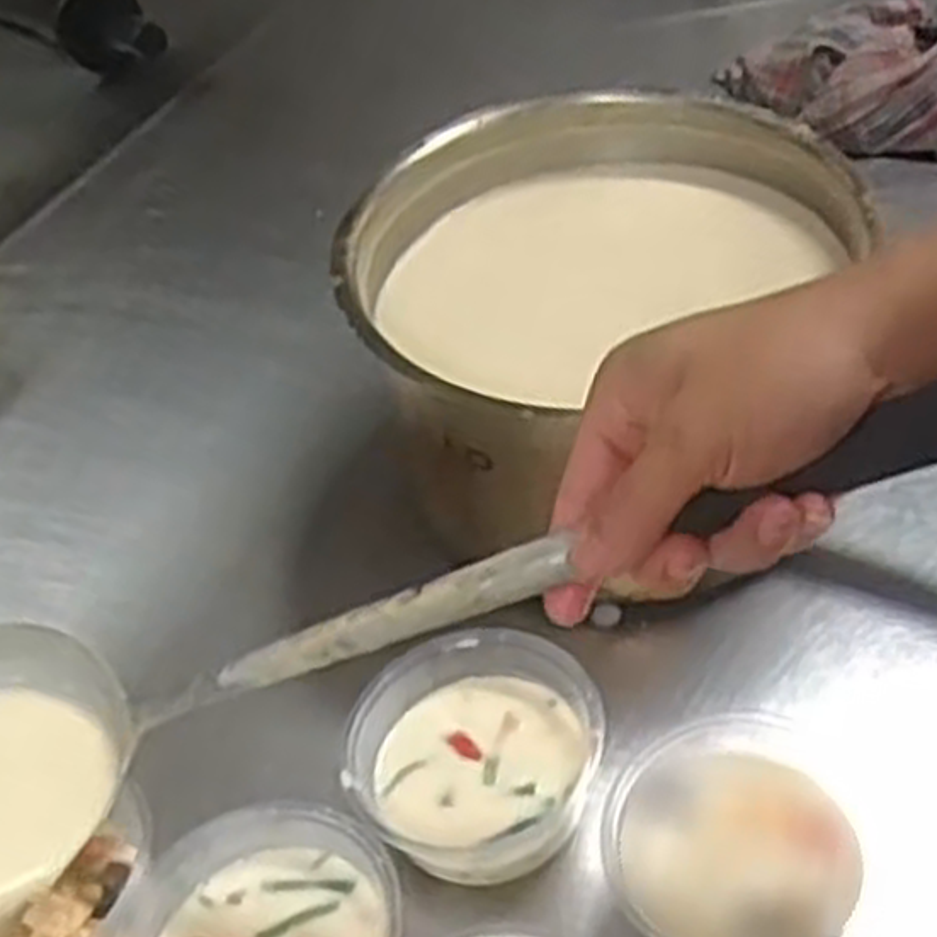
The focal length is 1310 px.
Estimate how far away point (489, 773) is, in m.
0.508
